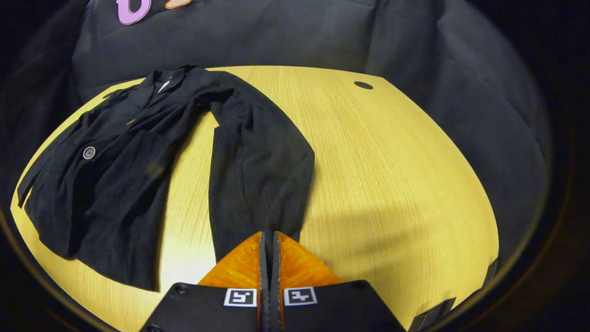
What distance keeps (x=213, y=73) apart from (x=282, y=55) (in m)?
0.286

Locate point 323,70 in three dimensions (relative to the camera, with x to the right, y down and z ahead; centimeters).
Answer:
(9.7, -32.3, 51.2)

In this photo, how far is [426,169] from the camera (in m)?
0.221

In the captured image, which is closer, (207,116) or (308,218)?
(308,218)

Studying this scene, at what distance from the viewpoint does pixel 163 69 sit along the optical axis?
549 millimetres

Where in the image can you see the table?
(396, 177)

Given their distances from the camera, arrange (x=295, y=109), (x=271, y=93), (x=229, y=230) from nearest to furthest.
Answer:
(x=229, y=230) < (x=295, y=109) < (x=271, y=93)

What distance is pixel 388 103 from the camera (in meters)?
0.367

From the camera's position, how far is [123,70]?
1.643 feet

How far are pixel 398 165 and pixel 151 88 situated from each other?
21.61 inches

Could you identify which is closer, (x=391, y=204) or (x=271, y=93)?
(x=391, y=204)

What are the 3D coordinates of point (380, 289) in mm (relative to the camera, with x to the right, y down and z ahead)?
(75, 110, 113)

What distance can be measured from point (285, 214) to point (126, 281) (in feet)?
0.536

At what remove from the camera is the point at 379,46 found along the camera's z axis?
490 mm

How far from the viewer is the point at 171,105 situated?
27.2 cm

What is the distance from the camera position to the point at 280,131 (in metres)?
0.236

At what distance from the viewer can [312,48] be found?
0.522 metres

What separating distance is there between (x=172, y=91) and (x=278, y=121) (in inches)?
11.07
